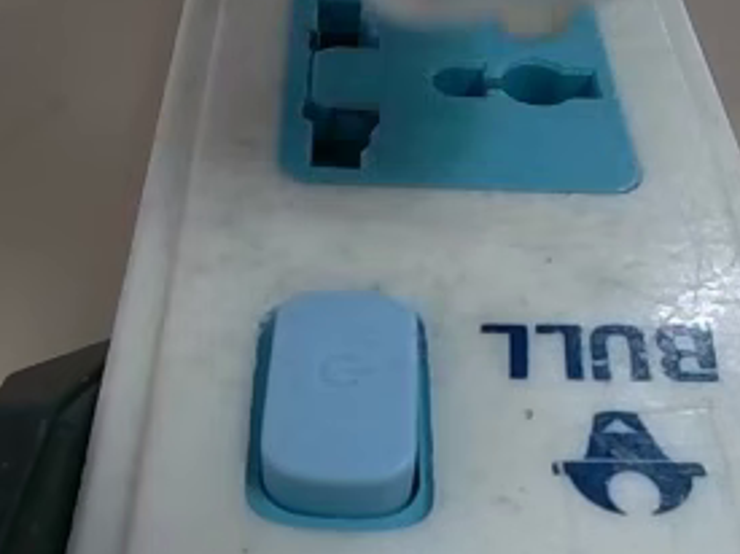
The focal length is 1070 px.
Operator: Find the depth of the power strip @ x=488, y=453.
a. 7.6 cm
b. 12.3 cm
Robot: a. 7.6 cm
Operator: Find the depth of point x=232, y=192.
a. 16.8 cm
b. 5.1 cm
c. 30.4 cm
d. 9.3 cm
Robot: d. 9.3 cm
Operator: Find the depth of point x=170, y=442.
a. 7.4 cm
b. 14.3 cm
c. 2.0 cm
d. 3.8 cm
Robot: a. 7.4 cm
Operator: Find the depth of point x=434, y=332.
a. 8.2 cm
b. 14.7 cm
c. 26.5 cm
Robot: a. 8.2 cm
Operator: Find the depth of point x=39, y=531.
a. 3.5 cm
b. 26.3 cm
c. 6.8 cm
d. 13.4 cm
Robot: c. 6.8 cm
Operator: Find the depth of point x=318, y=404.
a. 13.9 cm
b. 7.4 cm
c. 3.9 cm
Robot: b. 7.4 cm
